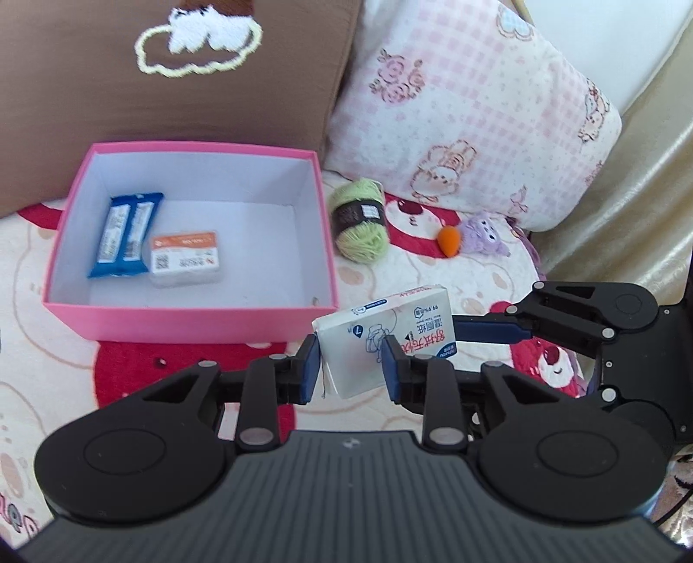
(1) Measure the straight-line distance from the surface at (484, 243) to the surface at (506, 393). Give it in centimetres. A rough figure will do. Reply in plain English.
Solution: Straight-line distance, the surface at (484, 243) to the surface at (506, 393): 51 centimeters.
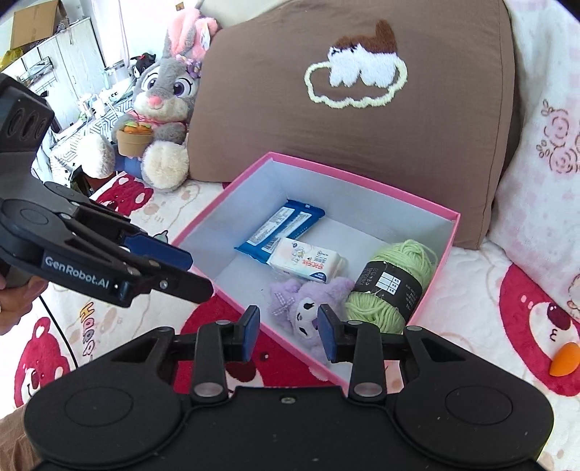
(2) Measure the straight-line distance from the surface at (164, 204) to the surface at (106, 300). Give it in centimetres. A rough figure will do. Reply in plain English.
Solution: Straight-line distance, the surface at (164, 204) to the surface at (106, 300): 53 centimeters.
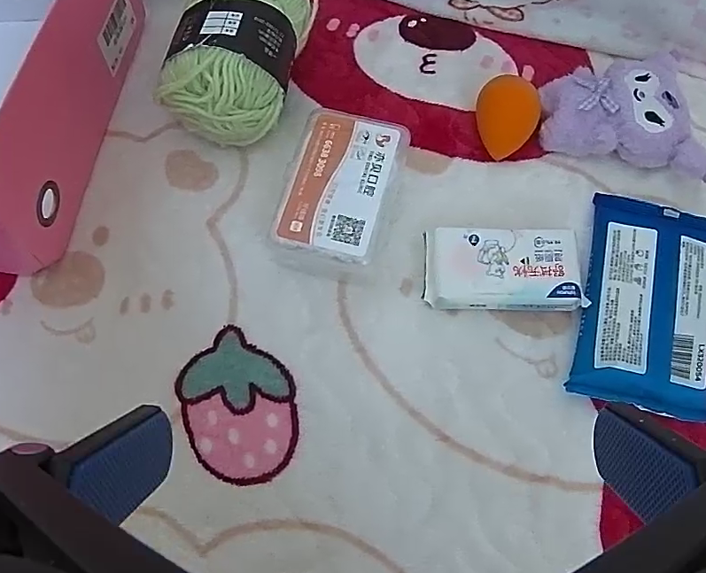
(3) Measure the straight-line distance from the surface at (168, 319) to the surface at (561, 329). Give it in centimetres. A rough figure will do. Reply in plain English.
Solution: Straight-line distance, the surface at (168, 319) to the surface at (561, 329): 22 centimeters.
